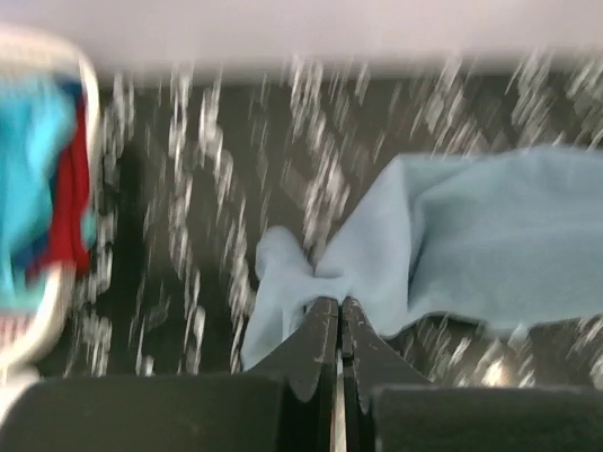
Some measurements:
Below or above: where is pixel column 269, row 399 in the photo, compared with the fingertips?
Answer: below
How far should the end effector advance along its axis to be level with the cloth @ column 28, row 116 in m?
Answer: roughly 0.257 metres
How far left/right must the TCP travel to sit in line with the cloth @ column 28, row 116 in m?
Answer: 0.283 metres to the left
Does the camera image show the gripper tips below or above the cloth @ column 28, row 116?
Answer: below
